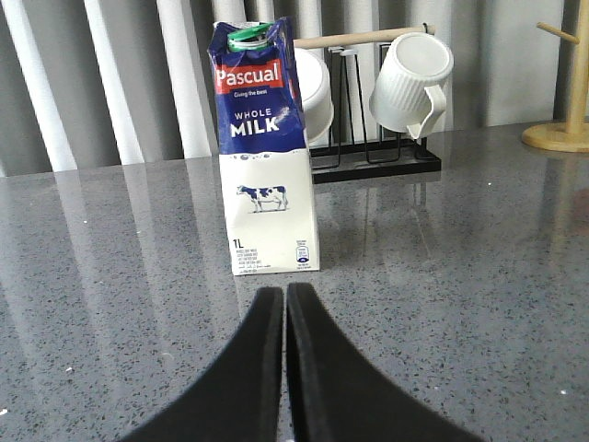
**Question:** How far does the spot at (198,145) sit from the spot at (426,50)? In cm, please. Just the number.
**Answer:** 39.7

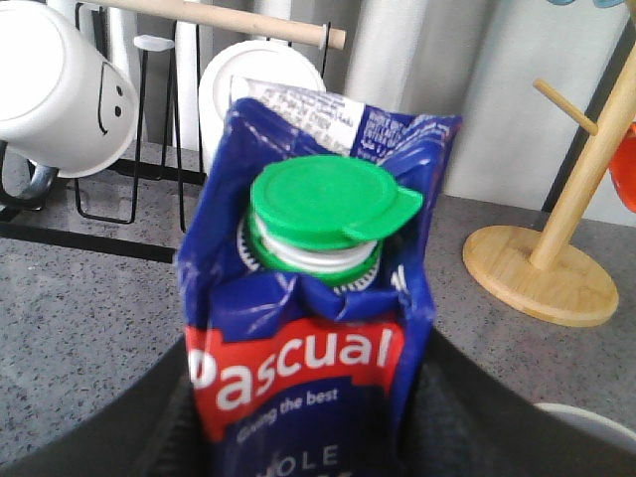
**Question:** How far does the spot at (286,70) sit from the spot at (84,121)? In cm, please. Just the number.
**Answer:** 12.5

